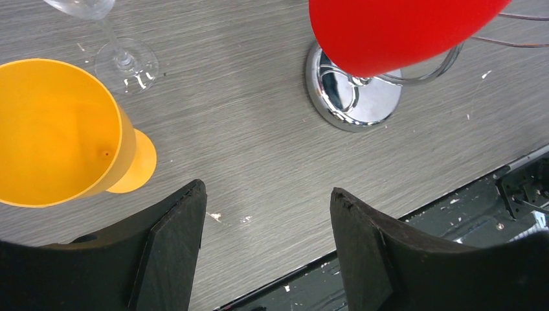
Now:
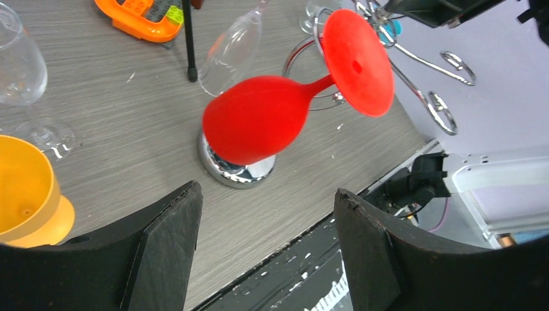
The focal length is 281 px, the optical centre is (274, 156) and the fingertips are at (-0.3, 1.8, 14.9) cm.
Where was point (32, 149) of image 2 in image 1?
[97, 85]
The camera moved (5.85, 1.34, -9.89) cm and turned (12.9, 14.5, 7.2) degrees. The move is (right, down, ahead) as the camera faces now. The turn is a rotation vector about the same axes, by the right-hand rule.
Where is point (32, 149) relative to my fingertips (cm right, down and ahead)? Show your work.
Same point in image 1: (97, 85)
Lens distortion: small
Corrected for the turn = (97, 85) rotated by (-12.9, -14.5, -7.2) degrees = (-23, 173)
Shift in x = -23 - 32 = -55 px
Pixels from centre = -23 - 274 = -297 px
Depth = (focal length × move right - pixels from centre × move ahead) / shift = (281 × 5.85 - (-297) × (-9.89)) / (-55) = (1643.85 - 2937.33) / (-55) = -1293.48 / (-55) = 23.5 cm
Right of the camera ≈ -20.5 cm
Down from the camera ≈ -0.5 cm
From the fingertips = (right, down, depth) - fingertips = (-20.5, -0.5, 23.5) - (-0.3, 1.8, 14.9) = (-20.2, -2.3, 8.6) cm
Between the fingers? no
